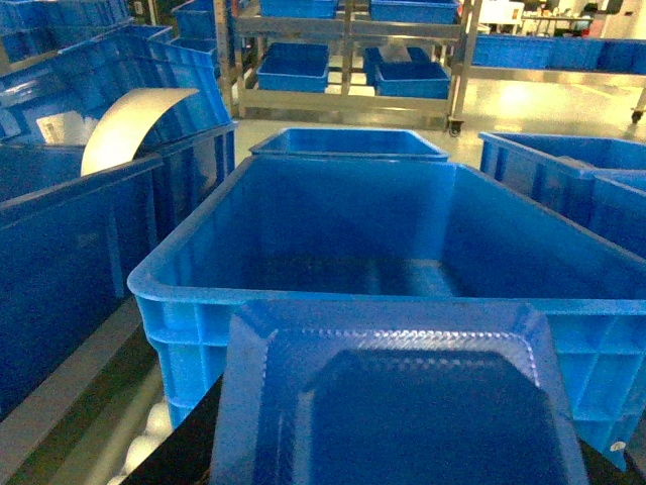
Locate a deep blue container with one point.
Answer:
(304, 287)

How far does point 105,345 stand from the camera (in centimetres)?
38.8

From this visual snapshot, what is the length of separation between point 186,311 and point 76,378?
217 millimetres

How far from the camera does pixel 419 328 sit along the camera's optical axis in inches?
3.06

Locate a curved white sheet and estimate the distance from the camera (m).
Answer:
(127,127), 0.523 m

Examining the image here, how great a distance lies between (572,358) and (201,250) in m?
0.249

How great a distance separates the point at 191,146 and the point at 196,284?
47.7cm

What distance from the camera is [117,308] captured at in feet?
1.609

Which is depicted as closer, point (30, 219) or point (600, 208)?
point (30, 219)

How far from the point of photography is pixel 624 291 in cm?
26.9

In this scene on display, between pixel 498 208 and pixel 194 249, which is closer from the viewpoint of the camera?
pixel 194 249

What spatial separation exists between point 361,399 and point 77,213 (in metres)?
0.416

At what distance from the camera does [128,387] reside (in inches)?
15.00

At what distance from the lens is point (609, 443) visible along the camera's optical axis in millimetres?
257

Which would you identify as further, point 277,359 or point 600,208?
point 600,208

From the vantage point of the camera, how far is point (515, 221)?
0.411 metres

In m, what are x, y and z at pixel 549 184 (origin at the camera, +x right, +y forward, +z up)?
(0.350, 0.653, 0.111)

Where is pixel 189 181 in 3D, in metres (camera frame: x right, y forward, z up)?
(-0.250, 0.715, 0.126)

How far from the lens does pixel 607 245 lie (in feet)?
0.953
